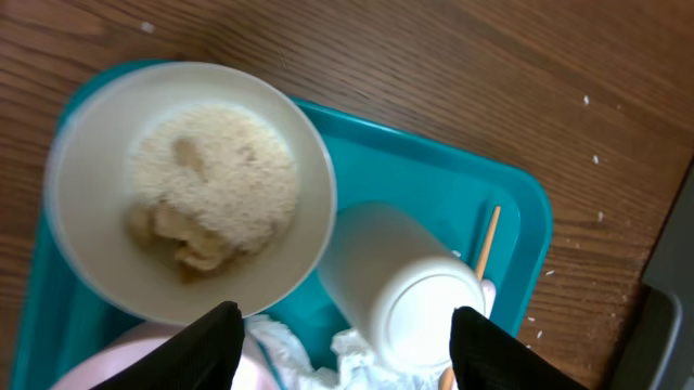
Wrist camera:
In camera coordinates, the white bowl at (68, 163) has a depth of 6 inches.
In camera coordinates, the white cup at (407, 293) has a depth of 6 inches.
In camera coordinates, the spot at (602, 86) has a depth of 10 inches.
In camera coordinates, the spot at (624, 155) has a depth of 11 inches.
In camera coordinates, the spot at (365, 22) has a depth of 8 inches.
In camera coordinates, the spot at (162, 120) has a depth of 7 inches.
